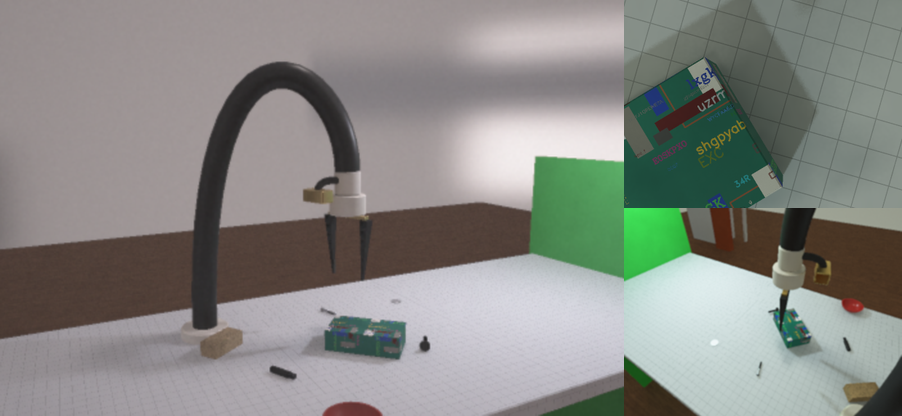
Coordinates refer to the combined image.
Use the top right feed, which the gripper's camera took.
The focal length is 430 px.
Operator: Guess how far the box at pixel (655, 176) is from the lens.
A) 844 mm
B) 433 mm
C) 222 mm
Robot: C) 222 mm
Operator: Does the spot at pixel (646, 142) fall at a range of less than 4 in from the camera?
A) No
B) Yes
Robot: A) No
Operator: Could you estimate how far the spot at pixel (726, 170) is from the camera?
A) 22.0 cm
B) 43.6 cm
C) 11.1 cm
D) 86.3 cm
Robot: A) 22.0 cm
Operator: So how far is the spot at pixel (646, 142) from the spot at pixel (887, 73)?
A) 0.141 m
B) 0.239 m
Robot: A) 0.141 m
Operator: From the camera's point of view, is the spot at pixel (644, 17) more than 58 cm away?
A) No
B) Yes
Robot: A) No
